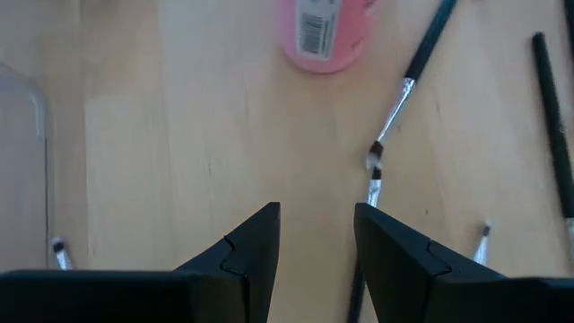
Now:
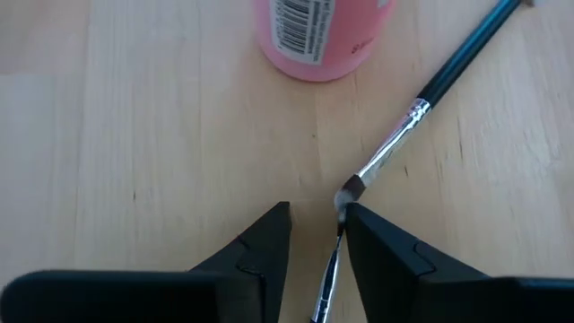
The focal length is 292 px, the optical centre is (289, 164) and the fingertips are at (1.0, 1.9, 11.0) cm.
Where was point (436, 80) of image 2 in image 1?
[415, 61]
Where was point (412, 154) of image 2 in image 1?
[406, 117]
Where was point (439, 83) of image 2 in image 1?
[418, 63]
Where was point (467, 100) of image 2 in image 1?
[439, 73]
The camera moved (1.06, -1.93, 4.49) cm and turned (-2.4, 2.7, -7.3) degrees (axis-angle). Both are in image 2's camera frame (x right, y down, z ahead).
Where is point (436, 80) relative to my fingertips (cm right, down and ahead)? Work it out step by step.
In image 1: (415, 61)
Lens distortion: small
Without the rotation = (415, 61) rotated by (2.4, -2.7, 7.3) degrees = (413, 65)
Parallax in x = 413 − 436 = -23 px
Pixels from centre = 413 − 289 = 124 px
Depth = (focal length × move right − pixels from centre × move ahead) ÷ parallax = (292 × 1.06 − 124 × 4.49) ÷ (-23) = (309.52 − 556.76) ÷ (-23) = -247.24 ÷ (-23) = 10.7 cm
Right of the camera = (x − centre x) × depth ÷ focal length = (436 − 289) × 10.7 ÷ 292 = 5.4 cm
Down from the camera = (y − centre y) × depth ÷ focal length = (80 − 164) × 10.7 ÷ 292 = -3.1 cm
Offset = (right, down, depth) − fingertips = (5.4, -3.1, 10.7) − (1.0, 1.9, 11.0) = (4.4, -5.0, -0.3) cm
Between the fingers? no
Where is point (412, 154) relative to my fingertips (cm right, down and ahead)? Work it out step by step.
In image 1: (406, 117)
Lens distortion: small
Without the rotation = (406, 117) rotated by (2.4, -2.7, 7.3) degrees = (397, 120)
Parallax in y = 120 − 154 = -34 px
Pixels from centre = 120 − 164 = -44 px
Depth = (focal length × move down − pixels from centre × move ahead) ÷ parallax = (292 × (-1.93) − (-44) × 4.49) ÷ (-34) = (-563.56 − (-197.56)) ÷ (-34) = -366 ÷ (-34) = 10.8 cm
Right of the camera = (x − centre x) × depth ÷ focal length = (412 − 289) × 10.8 ÷ 292 = 4.5 cm
Down from the camera = (y − centre y) × depth ÷ focal length = (154 − 164) × 10.8 ÷ 292 = -0.4 cm
Offset = (right, down, depth) − fingertips = (4.5, -0.4, 10.8) − (1.0, 1.9, 11.0) = (3.5, -2.3, -0.2) cm
Between the fingers? no
